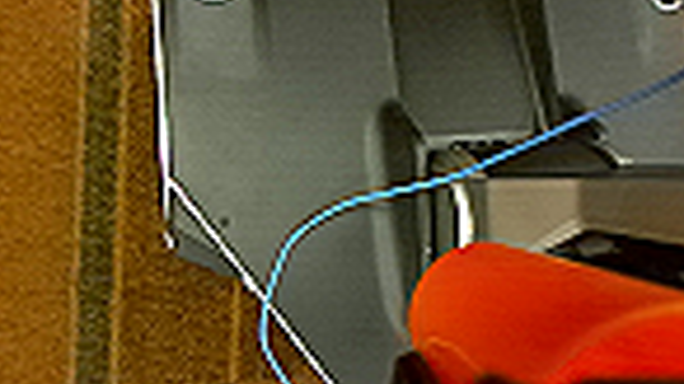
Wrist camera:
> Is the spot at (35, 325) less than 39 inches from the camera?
Yes
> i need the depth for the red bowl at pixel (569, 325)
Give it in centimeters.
9.5 centimeters.
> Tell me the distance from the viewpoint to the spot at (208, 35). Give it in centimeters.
39.6 centimeters.
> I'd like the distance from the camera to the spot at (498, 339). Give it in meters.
About 0.108 meters.
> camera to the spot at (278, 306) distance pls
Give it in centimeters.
38.5 centimeters or so.
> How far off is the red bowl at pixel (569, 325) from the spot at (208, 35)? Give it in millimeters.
About 390 millimeters.
